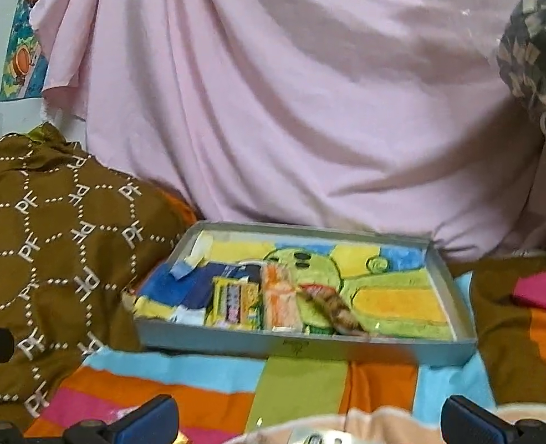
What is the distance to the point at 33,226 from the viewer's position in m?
0.47

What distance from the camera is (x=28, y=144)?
551mm

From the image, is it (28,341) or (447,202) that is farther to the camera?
(447,202)

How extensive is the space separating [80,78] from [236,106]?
13.32 inches

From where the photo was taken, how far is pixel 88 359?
15.86 inches

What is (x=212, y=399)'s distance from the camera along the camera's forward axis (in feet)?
1.15

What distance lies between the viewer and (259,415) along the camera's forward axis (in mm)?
334

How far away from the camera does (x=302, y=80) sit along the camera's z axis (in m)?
0.62

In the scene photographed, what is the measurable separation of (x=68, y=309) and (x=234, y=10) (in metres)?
0.51

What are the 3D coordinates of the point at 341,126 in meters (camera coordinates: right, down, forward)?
(0.100, -0.145, 0.604)

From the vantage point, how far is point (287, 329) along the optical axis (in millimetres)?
388

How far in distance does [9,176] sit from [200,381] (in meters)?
0.40

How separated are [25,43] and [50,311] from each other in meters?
0.74

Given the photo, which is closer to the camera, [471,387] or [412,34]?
[471,387]

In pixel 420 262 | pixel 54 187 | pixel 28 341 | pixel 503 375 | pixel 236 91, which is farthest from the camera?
pixel 236 91

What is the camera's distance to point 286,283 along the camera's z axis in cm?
45.7

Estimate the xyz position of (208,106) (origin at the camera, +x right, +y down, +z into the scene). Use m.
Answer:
(-0.105, -0.188, 0.643)

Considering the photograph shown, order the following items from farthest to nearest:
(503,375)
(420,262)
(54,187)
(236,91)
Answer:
(236,91) → (420,262) → (54,187) → (503,375)

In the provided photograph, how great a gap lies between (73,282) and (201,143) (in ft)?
1.01

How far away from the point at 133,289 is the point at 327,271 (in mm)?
257

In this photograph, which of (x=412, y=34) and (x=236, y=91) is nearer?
(x=412, y=34)

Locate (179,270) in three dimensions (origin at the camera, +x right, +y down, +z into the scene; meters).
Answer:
(-0.118, 0.059, 0.510)

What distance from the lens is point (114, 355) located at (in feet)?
1.37
